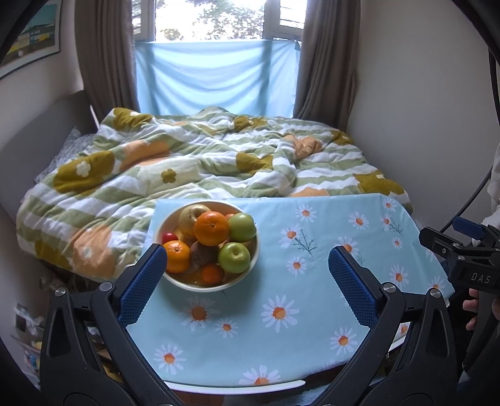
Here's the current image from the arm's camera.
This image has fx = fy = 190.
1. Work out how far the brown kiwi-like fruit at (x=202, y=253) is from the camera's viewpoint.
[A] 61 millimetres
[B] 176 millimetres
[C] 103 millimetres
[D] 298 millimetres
[D] 298 millimetres
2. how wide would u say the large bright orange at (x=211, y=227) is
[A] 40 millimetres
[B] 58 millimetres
[B] 58 millimetres
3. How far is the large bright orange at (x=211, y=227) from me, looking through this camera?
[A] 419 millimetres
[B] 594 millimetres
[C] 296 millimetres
[C] 296 millimetres
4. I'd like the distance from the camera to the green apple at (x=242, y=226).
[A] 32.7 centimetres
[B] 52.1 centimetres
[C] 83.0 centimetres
[A] 32.7 centimetres
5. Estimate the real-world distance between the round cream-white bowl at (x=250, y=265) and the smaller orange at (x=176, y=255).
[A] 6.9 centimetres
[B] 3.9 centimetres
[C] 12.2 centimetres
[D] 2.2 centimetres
[C] 12.2 centimetres
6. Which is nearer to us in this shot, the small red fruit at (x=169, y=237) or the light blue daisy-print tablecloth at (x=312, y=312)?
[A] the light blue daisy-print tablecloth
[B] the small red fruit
[A] the light blue daisy-print tablecloth
